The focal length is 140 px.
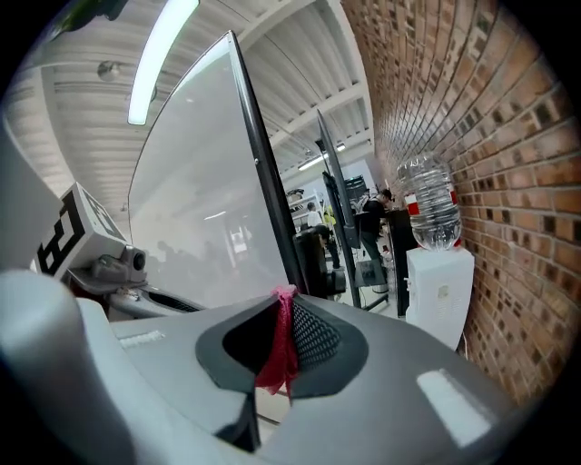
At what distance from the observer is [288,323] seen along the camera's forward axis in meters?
0.088

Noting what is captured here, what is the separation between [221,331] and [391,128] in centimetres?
192.5

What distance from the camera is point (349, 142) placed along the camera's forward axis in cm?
273.3

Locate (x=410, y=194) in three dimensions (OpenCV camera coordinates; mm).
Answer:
(574, -163, 501)

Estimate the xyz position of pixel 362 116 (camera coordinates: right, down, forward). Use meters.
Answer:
(1.441, -2.162, 1.984)

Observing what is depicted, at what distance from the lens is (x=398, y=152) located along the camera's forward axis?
122.7 cm

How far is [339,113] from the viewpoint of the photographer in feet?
6.095

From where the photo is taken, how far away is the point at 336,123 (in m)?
2.155

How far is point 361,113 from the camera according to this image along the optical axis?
1885mm

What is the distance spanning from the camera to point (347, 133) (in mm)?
2505

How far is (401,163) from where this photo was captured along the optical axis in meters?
1.258

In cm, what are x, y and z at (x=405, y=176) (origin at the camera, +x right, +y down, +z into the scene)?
(57.6, -26.0, 52.3)

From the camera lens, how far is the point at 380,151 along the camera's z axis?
80.56 inches
